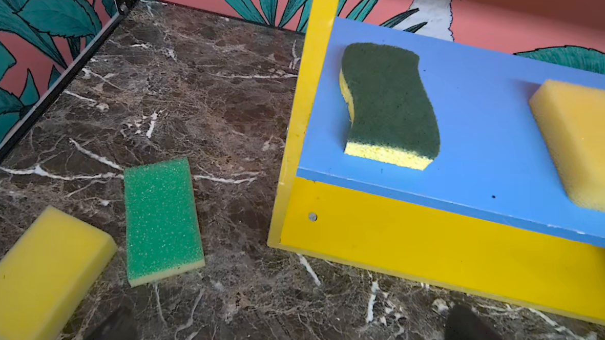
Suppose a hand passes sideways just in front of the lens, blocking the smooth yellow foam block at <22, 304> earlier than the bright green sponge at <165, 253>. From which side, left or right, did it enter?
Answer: left
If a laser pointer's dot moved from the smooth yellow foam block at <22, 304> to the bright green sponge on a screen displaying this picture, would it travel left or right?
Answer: right
